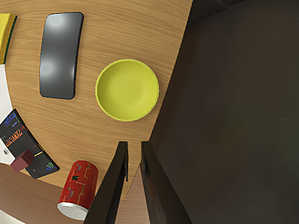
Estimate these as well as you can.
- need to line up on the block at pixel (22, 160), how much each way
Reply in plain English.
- Move the gripper 25.6 cm left and 10.3 cm down.
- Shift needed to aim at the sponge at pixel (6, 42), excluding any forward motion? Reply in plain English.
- Just 25.9 cm left and 15.3 cm up.
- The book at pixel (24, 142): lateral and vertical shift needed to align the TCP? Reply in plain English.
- Just 26.4 cm left and 7.5 cm down.
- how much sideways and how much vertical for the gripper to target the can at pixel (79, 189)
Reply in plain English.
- Move 10.0 cm left and 12.3 cm down.
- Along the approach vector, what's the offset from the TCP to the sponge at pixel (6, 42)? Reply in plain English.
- 10.0 cm more.
